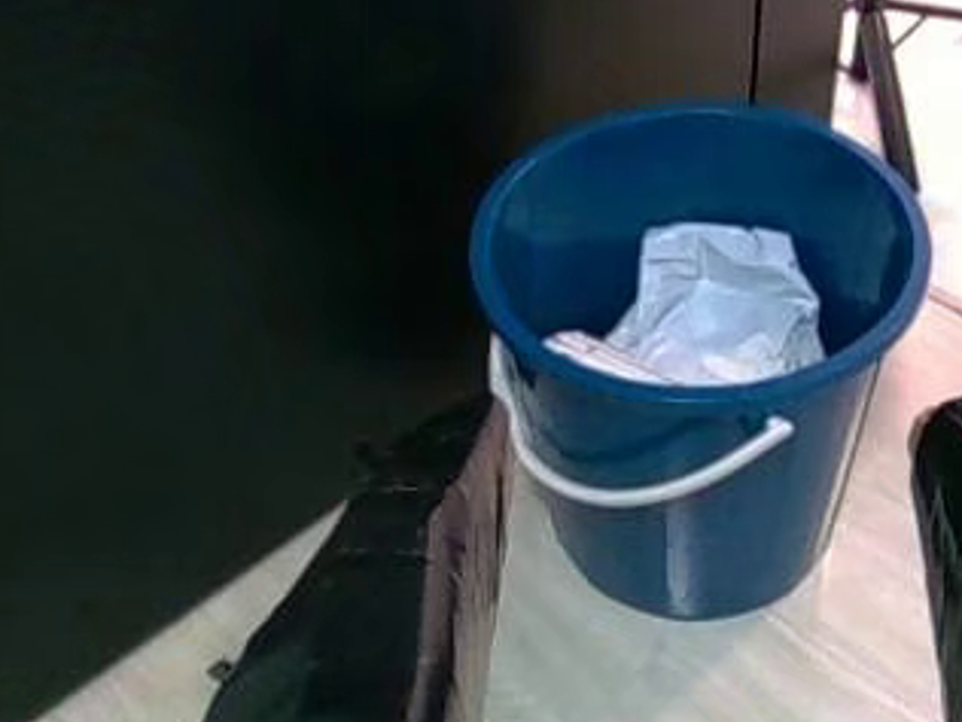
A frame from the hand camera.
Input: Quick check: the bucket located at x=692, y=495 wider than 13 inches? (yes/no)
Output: no
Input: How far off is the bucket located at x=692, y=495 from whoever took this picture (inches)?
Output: 29.4 inches
